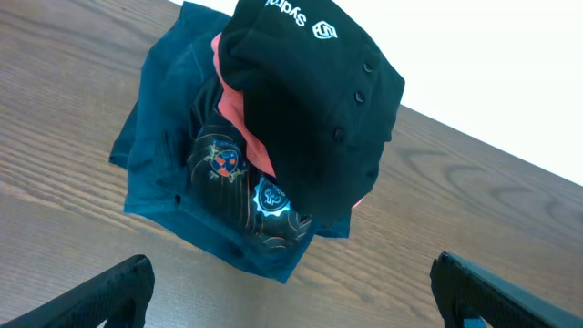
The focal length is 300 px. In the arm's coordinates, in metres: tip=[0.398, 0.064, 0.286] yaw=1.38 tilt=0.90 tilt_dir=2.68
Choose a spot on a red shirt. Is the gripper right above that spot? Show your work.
Red shirt: pixel (231, 100)
Where the gripper would land: (212, 283)
Error right in the picture ≈ -0.012 m, after correcting for the viewing angle (in raw pixels, the point is right of the landing spot)
Error up in the picture ≈ 0.171 m
Picture right, in the arm's axes = (cos(yaw), sin(yaw)) = (cos(1.38), sin(1.38)) = (0.190, 0.982)
Picture up, in the arm's axes = (-sin(yaw), cos(yaw)) = (-0.982, 0.190)
Move = error right * picture right + error up * picture up = -0.012 * (0.190, 0.982) + 0.171 * (-0.982, 0.190) = (-0.170, 0.021) m
New position = tip + move = (0.398, 0.064) + (-0.170, 0.021) = (0.228, 0.085) m
Distance to move = sqrt((-0.170)^2 + 0.021^2) = 0.171 m
Lined up (within 0.02 m)? 0.171 >= 0.02, so no
